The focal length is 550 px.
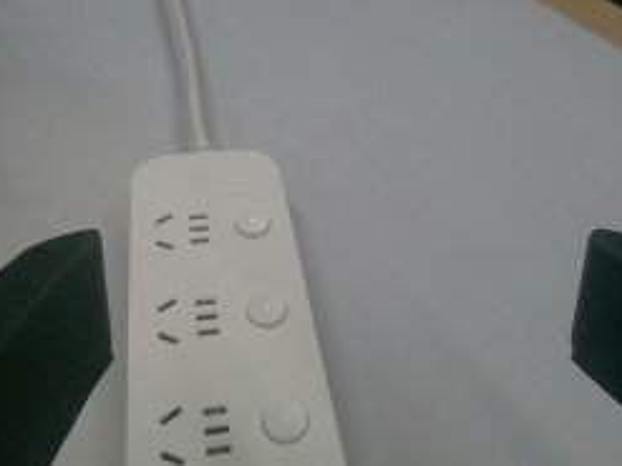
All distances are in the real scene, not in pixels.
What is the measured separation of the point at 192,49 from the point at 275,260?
18.6 cm

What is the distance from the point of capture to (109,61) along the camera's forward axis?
1.118 feet

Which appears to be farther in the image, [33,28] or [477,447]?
[33,28]

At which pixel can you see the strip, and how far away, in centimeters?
(232, 346), 19.4 centimeters

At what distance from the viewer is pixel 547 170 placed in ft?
1.040

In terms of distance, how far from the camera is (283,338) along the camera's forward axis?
0.198m

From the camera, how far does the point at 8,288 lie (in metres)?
0.072

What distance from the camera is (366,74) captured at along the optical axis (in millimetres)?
359

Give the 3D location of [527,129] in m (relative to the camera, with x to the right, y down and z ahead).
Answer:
(0.131, -0.063, 0.338)

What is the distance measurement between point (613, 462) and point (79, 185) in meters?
0.266

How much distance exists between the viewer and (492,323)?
0.818 ft

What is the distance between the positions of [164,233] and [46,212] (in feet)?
0.264

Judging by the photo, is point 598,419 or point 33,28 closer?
point 598,419

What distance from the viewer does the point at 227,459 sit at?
17.0 cm

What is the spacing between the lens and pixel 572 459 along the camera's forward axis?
0.215m

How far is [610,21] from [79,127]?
1.315 ft

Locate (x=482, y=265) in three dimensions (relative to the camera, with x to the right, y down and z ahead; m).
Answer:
(0.082, 0.016, 0.269)

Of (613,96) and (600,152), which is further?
(613,96)
